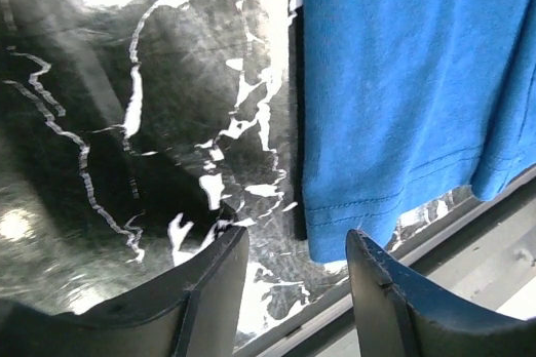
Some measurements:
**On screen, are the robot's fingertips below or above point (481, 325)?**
Above.

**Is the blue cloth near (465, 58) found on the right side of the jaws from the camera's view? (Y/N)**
Y.

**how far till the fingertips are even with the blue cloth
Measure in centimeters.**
Approx. 7.1cm.

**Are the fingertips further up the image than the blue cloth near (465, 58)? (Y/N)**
N.

